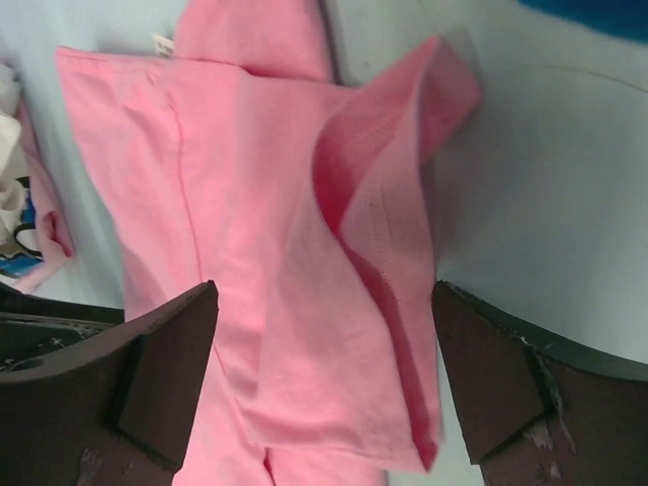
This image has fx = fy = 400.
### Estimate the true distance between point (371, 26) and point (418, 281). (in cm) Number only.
9.6

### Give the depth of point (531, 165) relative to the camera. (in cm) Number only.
12.3

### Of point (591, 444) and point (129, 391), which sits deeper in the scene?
point (129, 391)

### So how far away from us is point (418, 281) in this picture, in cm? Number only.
14.5

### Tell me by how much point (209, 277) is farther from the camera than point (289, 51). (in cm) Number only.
6.1

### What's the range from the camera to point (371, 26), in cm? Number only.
14.6

